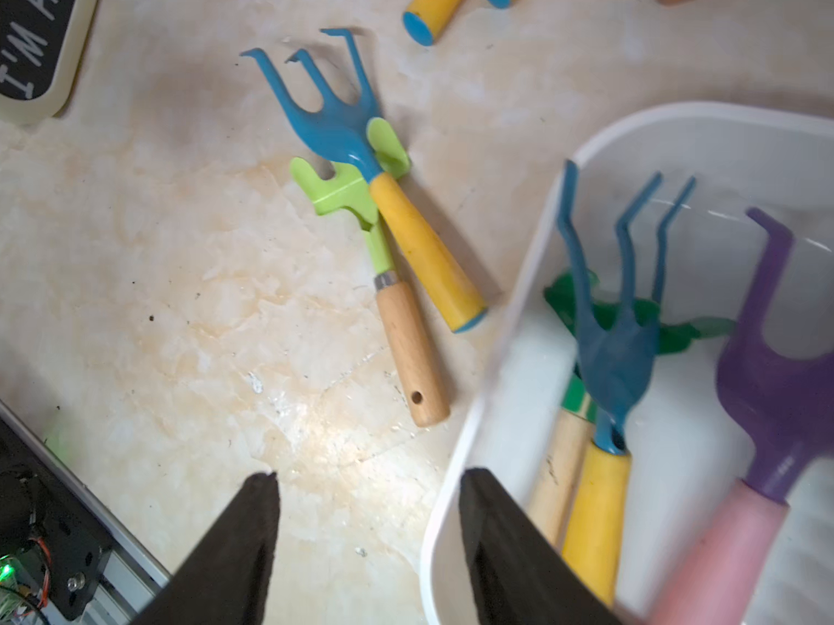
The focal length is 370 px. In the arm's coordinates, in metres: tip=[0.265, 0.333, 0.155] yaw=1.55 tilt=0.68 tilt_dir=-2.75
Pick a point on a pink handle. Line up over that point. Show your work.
Pink handle: pixel (726, 556)
Spot straight below the gripper: (434, 420)
Error right in the picture ≈ 0.125 m
Error up in the picture ≈ -0.046 m
Picture right, in the arm's axes = (cos(yaw), sin(yaw)) = (cos(1.55), sin(1.55)) = (0.021, 1.000)
Picture up, in the arm's axes = (-sin(yaw), cos(yaw)) = (-1.000, 0.021)
Move = error right * picture right + error up * picture up = 0.125 * (0.021, 1.000) + (-0.046) * (-1.000, 0.021) = (0.049, 0.124) m
New position = tip + move = (0.265, 0.333) + (0.049, 0.124) = (0.314, 0.457) m
Distance to move = sqrt(0.049^2 + 0.124^2) = 0.133 m
Lined up already (within 0.02 m)? 0.133 >= 0.02, so no
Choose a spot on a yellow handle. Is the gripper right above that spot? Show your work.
Yellow handle: pixel (598, 516)
Spot straight below the gripper: (434, 420)
Error right in the picture ≈ 0.075 m
Error up in the picture ≈ -0.032 m
Picture right, in the arm's axes = (cos(yaw), sin(yaw)) = (cos(1.55), sin(1.55)) = (0.021, 1.000)
Picture up, in the arm's axes = (-sin(yaw), cos(yaw)) = (-1.000, 0.021)
Move = error right * picture right + error up * picture up = 0.075 * (0.021, 1.000) + (-0.032) * (-1.000, 0.021) = (0.034, 0.074) m
New position = tip + move = (0.265, 0.333) + (0.034, 0.074) = (0.299, 0.407) m
Distance to move = sqrt(0.034^2 + 0.074^2) = 0.081 m
Lined up (within 0.02 m)? 0.081 >= 0.02, so no
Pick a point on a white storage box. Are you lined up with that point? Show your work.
White storage box: pixel (523, 289)
Spot straight below the gripper: (434, 420)
Error right in the picture ≈ 0.047 m
Error up in the picture ≈ 0.061 m
Picture right, in the arm's axes = (cos(yaw), sin(yaw)) = (cos(1.55), sin(1.55)) = (0.021, 1.000)
Picture up, in the arm's axes = (-sin(yaw), cos(yaw)) = (-1.000, 0.021)
Move = error right * picture right + error up * picture up = 0.047 * (0.021, 1.000) + 0.061 * (-1.000, 0.021) = (-0.060, 0.048) m
New position = tip + move = (0.265, 0.333) + (-0.060, 0.048) = (0.205, 0.381) m
Distance to move = sqrt((-0.060)^2 + 0.048^2) = 0.077 m
Lined up (within 0.02 m)? 0.077 >= 0.02, so no
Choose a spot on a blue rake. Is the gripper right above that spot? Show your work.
Blue rake: pixel (336, 120)
Spot straight below the gripper: (434, 420)
Error right in the picture ≈ -0.055 m
Error up in the picture ≈ 0.170 m
Picture right, in the arm's axes = (cos(yaw), sin(yaw)) = (cos(1.55), sin(1.55)) = (0.021, 1.000)
Picture up, in the arm's axes = (-sin(yaw), cos(yaw)) = (-1.000, 0.021)
Move = error right * picture right + error up * picture up = -0.055 * (0.021, 1.000) + 0.170 * (-1.000, 0.021) = (-0.171, -0.051) m
New position = tip + move = (0.265, 0.333) + (-0.171, -0.051) = (0.094, 0.282) m
Distance to move = sqrt((-0.171)^2 + (-0.051)^2) = 0.178 m
Lined up (within 0.02 m)? 0.178 >= 0.02, so no
